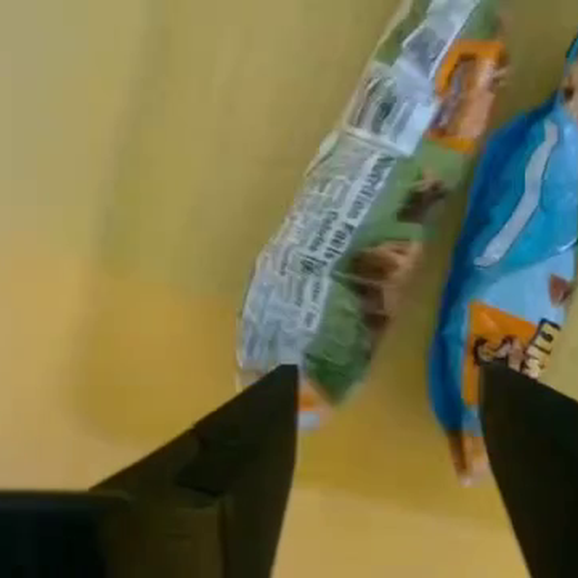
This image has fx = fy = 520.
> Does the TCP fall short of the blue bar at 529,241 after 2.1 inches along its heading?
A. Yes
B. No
B
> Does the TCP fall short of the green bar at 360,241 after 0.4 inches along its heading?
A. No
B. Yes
B
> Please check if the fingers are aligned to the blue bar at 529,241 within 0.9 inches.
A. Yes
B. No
B
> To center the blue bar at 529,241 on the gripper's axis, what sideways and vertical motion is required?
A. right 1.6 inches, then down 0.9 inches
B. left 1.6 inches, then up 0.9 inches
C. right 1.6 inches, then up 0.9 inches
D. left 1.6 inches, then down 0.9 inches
C
